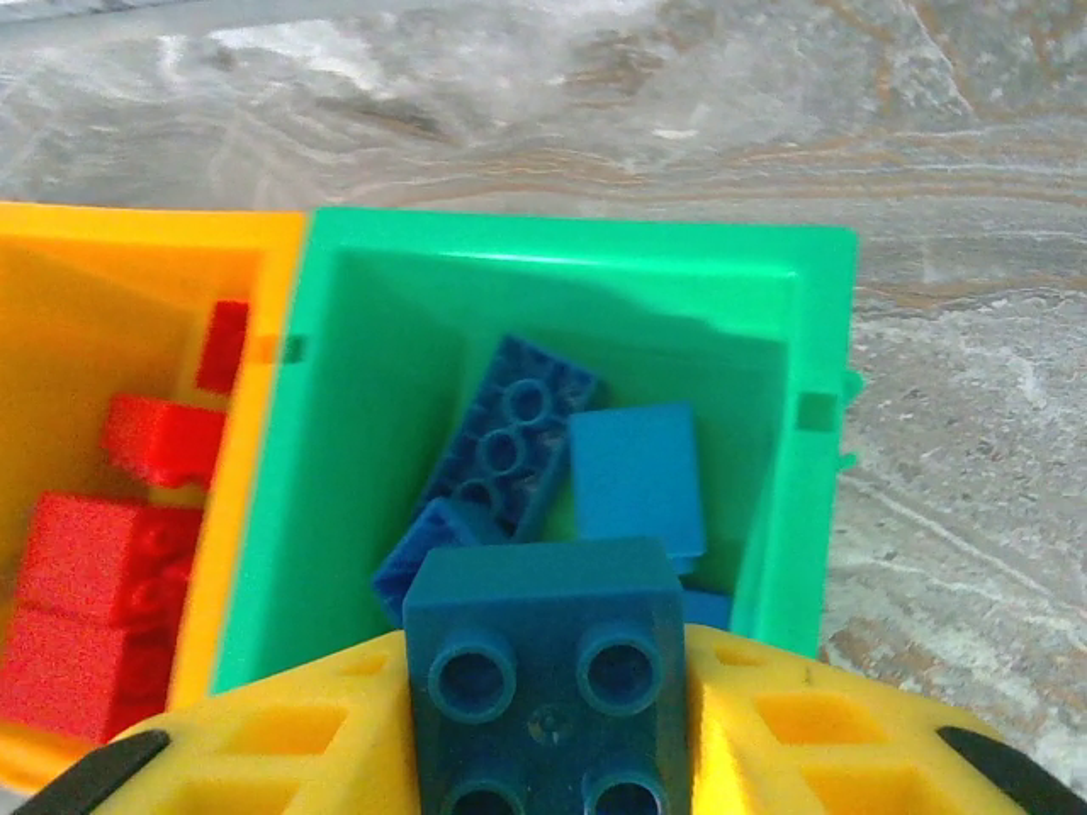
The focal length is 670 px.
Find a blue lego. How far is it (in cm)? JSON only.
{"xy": [549, 678], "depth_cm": 7.5}
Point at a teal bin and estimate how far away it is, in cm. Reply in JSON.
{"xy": [722, 318], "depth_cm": 14.8}
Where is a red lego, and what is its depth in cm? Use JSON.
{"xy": [160, 440], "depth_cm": 18.7}
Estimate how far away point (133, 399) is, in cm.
21.1
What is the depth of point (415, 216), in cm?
14.9
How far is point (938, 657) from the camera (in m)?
0.172
